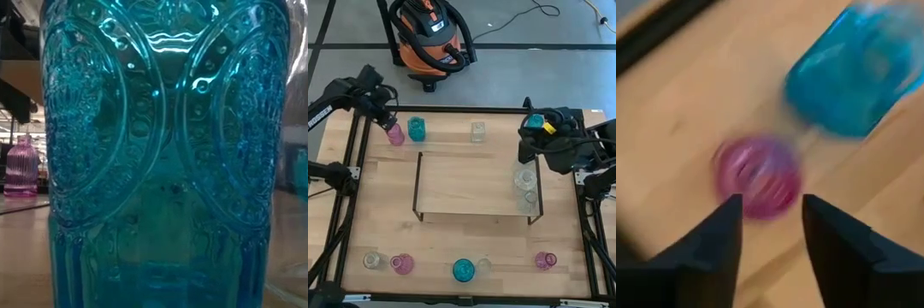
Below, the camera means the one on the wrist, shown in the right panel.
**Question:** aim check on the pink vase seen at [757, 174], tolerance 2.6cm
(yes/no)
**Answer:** No

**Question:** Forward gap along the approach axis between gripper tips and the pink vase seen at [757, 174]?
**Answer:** 13.8cm

